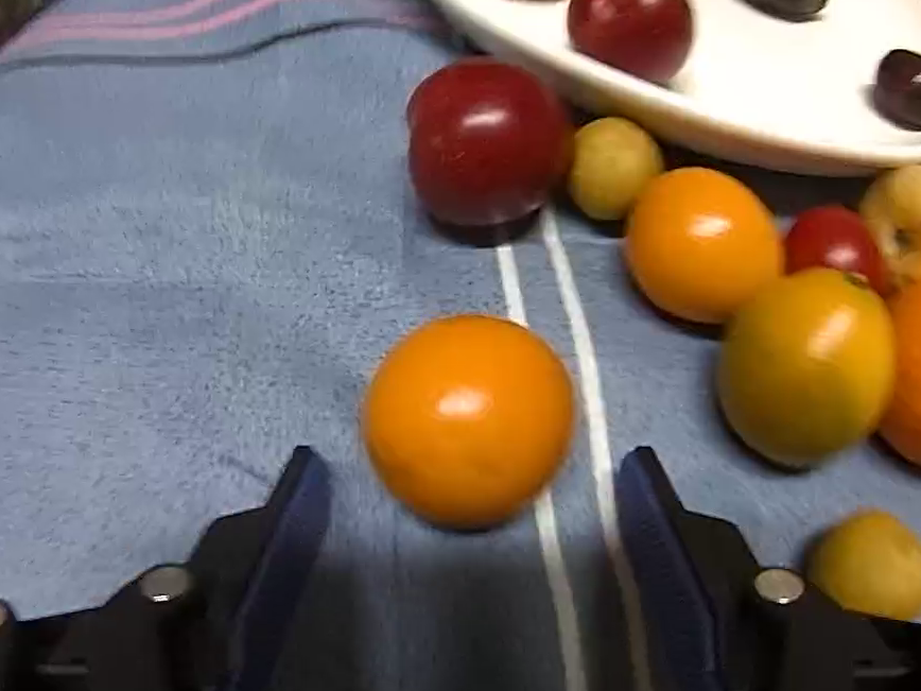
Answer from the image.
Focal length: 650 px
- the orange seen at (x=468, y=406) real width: 37 millimeters.
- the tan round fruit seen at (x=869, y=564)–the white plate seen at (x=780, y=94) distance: 164 millimeters.
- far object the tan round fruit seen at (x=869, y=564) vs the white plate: The white plate.
